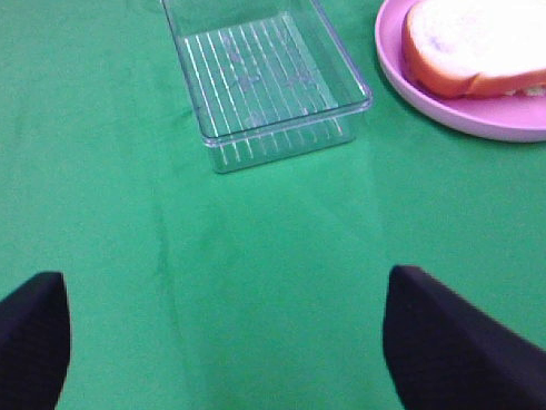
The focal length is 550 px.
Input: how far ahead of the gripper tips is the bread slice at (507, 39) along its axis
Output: 0.353 m
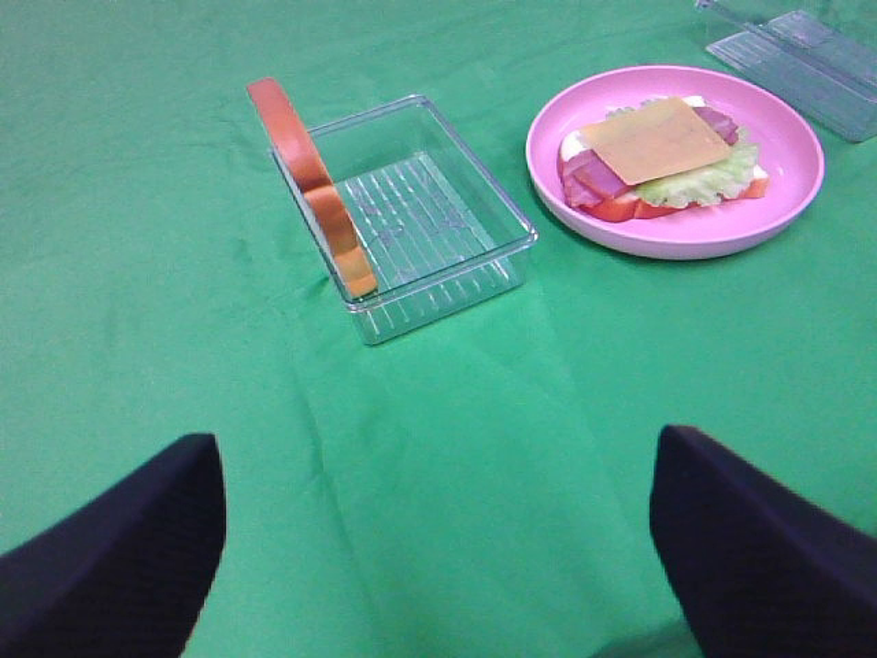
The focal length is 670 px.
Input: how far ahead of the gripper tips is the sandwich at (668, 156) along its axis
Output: 0.390 m
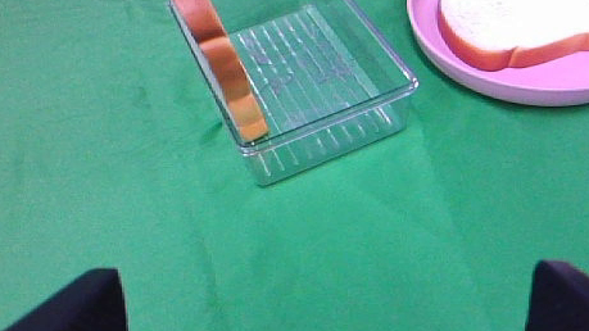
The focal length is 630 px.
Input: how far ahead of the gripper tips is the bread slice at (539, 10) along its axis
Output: 0.407 m
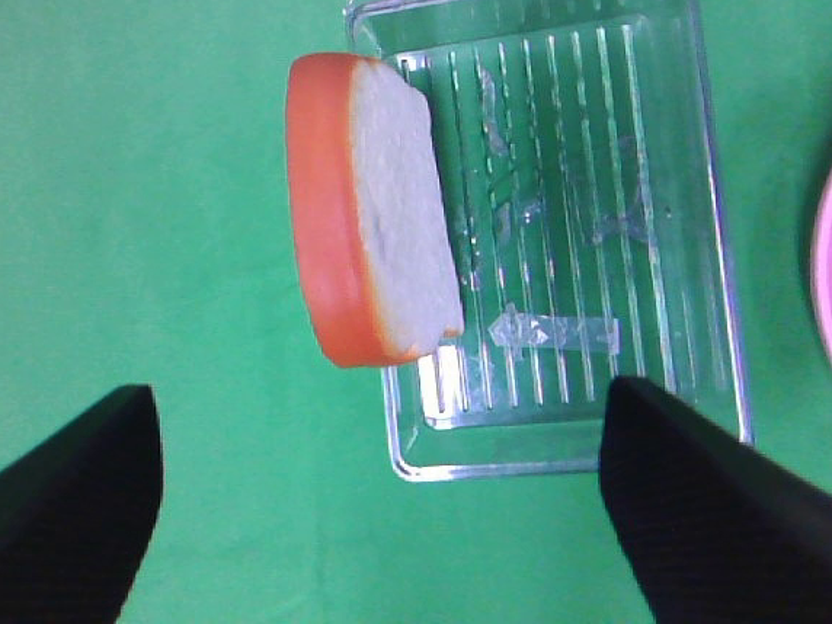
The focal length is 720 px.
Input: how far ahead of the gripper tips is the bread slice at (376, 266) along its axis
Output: 0.086 m
